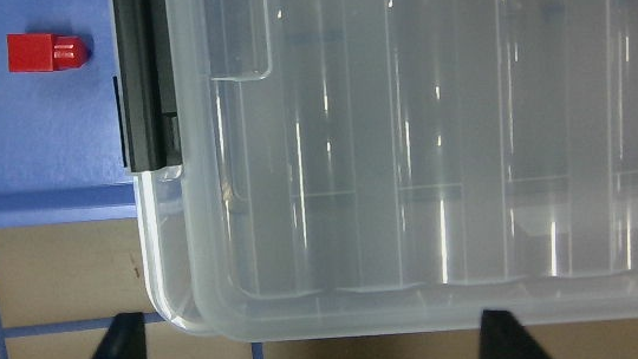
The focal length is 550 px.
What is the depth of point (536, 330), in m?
0.508
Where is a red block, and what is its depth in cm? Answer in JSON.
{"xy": [32, 52], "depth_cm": 44.8}
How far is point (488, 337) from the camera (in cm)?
13.9
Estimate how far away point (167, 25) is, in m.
0.308
